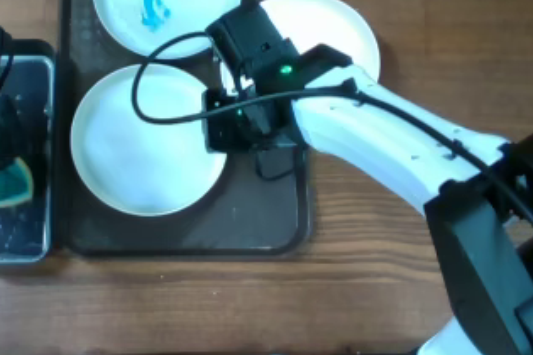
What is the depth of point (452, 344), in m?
0.601
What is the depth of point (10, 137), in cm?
77.7
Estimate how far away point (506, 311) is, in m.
0.450
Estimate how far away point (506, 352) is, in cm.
46.4
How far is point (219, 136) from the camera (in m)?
0.807
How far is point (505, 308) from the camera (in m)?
0.450
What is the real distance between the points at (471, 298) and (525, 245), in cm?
5.5
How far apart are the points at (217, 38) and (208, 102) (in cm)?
9.9
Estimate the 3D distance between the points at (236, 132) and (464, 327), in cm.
34.9
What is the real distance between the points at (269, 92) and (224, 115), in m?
0.162
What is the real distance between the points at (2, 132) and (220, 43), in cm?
23.7
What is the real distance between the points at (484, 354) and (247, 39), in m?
0.328
